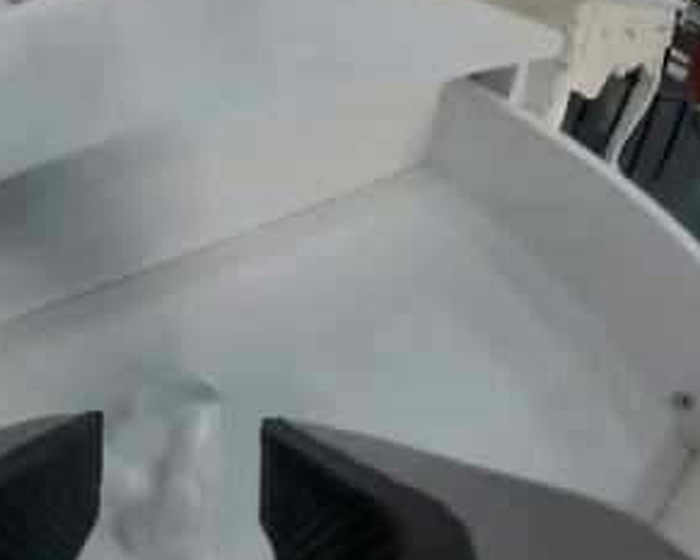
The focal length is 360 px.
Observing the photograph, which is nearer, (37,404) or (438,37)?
(37,404)

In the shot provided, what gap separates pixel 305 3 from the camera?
209 mm

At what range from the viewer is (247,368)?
7.19 inches

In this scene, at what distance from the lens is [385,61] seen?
0.15 metres

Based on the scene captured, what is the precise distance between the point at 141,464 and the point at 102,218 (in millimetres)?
127

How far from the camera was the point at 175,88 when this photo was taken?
118 mm

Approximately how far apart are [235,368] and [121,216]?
0.10m

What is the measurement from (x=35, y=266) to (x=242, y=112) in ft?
0.48

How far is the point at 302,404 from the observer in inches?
7.07

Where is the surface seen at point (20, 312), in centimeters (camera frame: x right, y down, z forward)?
(-18.9, 2.6, 15.6)

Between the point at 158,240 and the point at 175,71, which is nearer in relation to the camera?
the point at 175,71

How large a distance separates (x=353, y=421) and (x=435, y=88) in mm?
232

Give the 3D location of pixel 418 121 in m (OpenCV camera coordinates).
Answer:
(0.057, -0.116, 0.277)

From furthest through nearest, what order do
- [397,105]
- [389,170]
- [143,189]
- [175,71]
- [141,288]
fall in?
1. [389,170]
2. [397,105]
3. [141,288]
4. [143,189]
5. [175,71]

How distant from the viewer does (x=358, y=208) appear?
0.877 feet

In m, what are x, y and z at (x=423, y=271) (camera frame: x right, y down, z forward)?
(0.046, -0.005, 0.246)

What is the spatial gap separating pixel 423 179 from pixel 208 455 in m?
0.25

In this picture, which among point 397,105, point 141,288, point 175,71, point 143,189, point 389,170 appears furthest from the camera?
point 389,170

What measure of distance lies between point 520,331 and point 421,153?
0.15 metres

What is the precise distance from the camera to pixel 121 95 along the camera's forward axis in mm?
111

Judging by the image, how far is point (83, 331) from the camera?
166 mm

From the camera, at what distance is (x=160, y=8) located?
198 millimetres
